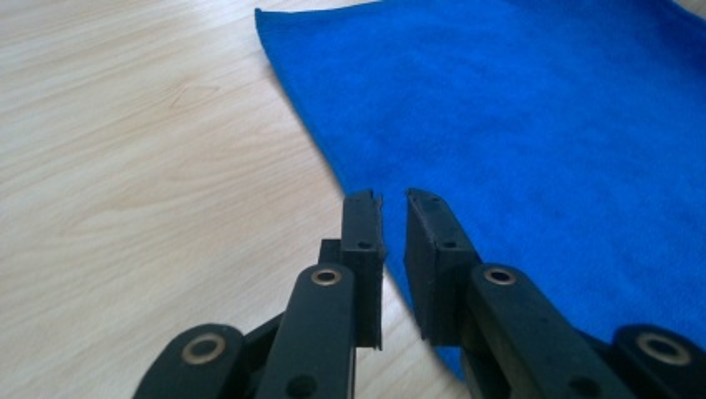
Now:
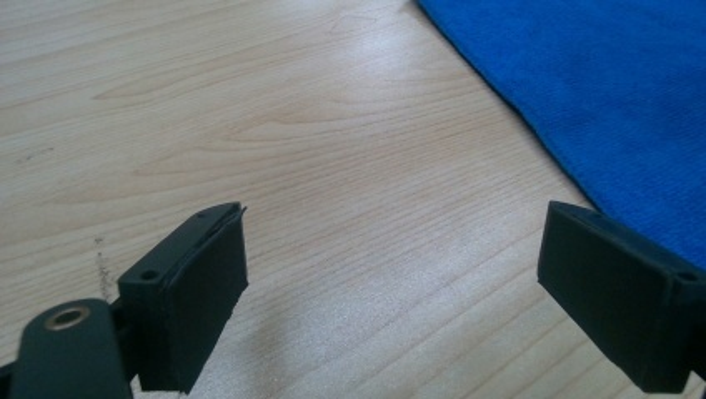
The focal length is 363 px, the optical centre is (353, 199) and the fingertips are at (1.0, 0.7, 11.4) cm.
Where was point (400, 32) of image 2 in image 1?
[239, 98]
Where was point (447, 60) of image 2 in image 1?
[281, 122]
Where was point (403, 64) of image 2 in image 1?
[240, 131]
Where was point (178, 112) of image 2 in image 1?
[10, 212]
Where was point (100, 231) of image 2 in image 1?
out of view
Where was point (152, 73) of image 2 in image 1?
out of view
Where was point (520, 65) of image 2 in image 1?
[344, 121]
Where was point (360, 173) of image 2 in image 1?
[191, 249]
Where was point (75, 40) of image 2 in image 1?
out of view
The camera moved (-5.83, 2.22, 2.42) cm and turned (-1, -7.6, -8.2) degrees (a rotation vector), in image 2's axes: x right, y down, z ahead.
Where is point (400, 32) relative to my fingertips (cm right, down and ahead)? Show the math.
In image 1: (239, 98)
Lens distortion: small
With the camera's turn undone = (239, 98) rotated by (1, 7.6, 8.2) degrees = (305, 83)
Disparity in x = 305 - 400 = -95 px
Pixels from centre = 305 - 353 = -48 px
Depth = (focal length * move right - pixels from centre * move ahead) / disparity = (363 * (-5.83) - (-48) * 2.42) / (-95) = (-2116.29 - (-116.16)) / (-95) = -2000.13 / (-95) = 21.1 cm
Right of the camera = (x - centre x) * depth / focal length = (400 - 353) * 21.1 / 363 = 2.7 cm
Down from the camera = (y - centre y) * depth / focal length = (32 - 199) * 21.1 / 363 = -9.7 cm
From the fingertips = (right, down, depth) - fingertips = (2.7, -9.7, 21.1) - (1.0, 0.7, 11.4) = (1.7, -10.4, 9.7) cm
Between the fingers? no
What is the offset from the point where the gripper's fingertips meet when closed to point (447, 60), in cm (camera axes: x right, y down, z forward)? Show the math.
In image 1: (281, 122)
Lens distortion: small
With the camera's turn undone = (281, 122) rotated by (1, 7.6, 8.2) degrees = (342, 111)
Disparity in x = 342 - 447 = -105 px
Pixels from centre = 342 - 353 = -11 px
Depth = (focal length * move right - pixels from centre * move ahead) / disparity = (363 * (-5.83) - (-11) * 2.42) / (-105) = (-2116.29 - (-26.62)) / (-105) = -2089.67 / (-105) = 19.9 cm
Right of the camera = (x - centre x) * depth / focal length = (447 - 353) * 19.9 / 363 = 5.2 cm
Down from the camera = (y - centre y) * depth / focal length = (60 - 199) * 19.9 / 363 = -7.6 cm
From the fingertips = (right, down, depth) - fingertips = (5.2, -7.6, 19.9) - (1.0, 0.7, 11.4) = (4.2, -8.3, 8.5) cm
Between the fingers? no
